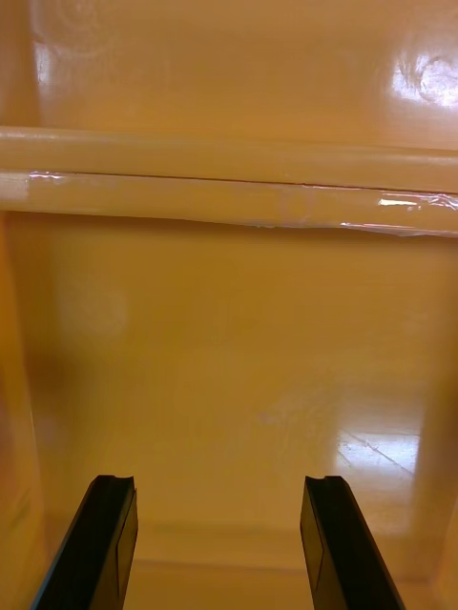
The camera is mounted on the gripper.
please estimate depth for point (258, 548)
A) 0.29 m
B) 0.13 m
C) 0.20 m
A
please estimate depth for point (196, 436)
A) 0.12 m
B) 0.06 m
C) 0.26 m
C
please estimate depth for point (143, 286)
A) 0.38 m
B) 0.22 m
B
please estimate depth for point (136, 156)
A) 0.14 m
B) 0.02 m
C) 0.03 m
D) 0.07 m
A
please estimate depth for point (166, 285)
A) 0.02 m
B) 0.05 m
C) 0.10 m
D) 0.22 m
D
